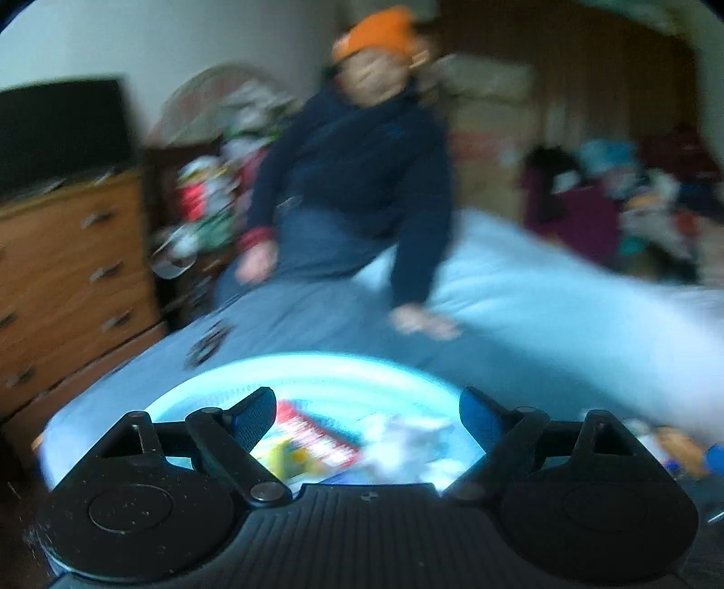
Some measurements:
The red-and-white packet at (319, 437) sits 13.5 inches from the camera.
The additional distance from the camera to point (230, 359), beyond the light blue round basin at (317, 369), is 6.4 inches.
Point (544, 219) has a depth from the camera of 59.5 inches.
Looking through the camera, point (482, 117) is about 60.9 inches away.
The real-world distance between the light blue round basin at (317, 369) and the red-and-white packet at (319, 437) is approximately 3.4 inches.
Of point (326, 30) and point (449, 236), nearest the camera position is point (449, 236).
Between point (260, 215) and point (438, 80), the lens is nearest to point (260, 215).
